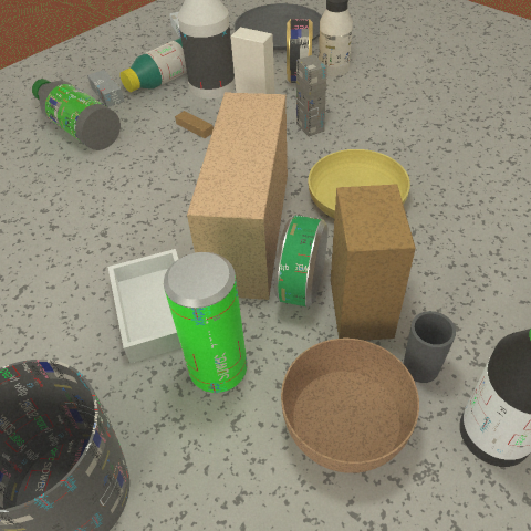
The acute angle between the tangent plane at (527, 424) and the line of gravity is 0 deg.
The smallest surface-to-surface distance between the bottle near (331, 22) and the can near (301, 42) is 11mm.
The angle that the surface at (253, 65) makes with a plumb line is 0 deg.
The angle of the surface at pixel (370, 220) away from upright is 90 deg.
